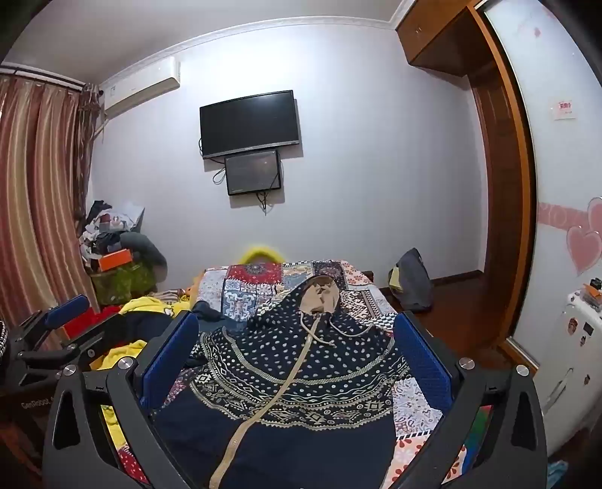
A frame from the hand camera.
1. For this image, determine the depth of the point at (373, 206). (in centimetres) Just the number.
166
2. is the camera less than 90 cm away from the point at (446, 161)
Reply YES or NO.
NO
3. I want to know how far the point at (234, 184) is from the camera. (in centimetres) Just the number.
156
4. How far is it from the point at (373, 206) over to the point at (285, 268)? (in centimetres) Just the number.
96
